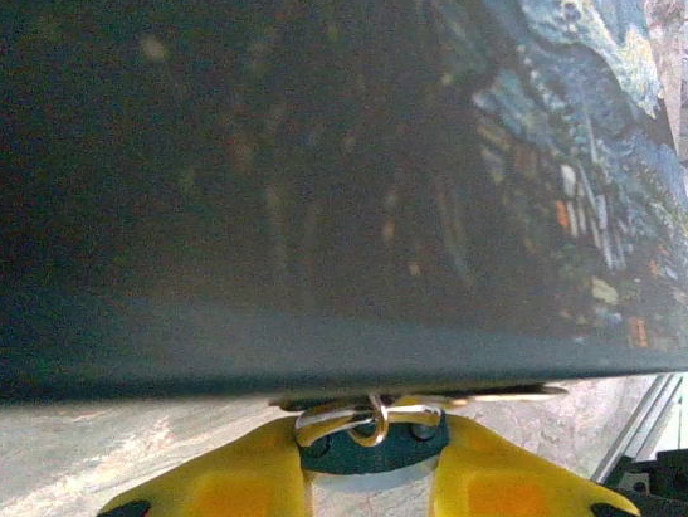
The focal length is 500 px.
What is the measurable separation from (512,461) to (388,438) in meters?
0.019

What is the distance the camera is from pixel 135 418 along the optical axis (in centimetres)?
12.8

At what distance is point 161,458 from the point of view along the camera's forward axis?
5.25 inches

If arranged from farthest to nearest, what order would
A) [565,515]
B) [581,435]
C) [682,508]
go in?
[581,435], [682,508], [565,515]

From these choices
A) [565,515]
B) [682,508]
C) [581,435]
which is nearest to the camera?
[565,515]

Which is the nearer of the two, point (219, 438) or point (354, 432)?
point (354, 432)

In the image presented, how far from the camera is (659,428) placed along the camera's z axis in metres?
0.530

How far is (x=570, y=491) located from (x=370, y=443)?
0.029m

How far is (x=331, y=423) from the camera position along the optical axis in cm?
7.5

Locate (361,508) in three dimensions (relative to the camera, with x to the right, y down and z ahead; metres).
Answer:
(0.007, 0.099, 0.193)

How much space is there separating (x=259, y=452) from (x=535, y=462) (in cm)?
4.2

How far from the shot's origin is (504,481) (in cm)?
6.9

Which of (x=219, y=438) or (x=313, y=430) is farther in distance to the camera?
(x=219, y=438)

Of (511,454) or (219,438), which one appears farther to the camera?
(219,438)

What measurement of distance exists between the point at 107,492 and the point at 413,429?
8.9 cm

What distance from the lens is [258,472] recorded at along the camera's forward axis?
7.1 centimetres

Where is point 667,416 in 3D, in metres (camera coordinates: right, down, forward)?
(0.378, 0.185, 0.556)

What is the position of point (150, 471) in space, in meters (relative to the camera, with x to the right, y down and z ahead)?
(-0.052, 0.057, 0.132)

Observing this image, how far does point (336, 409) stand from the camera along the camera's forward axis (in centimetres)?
7.5

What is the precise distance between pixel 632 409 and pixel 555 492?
1.545 feet

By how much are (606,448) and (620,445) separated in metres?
0.036

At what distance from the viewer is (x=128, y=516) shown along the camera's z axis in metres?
0.060

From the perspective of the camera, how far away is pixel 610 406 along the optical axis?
40.3 centimetres
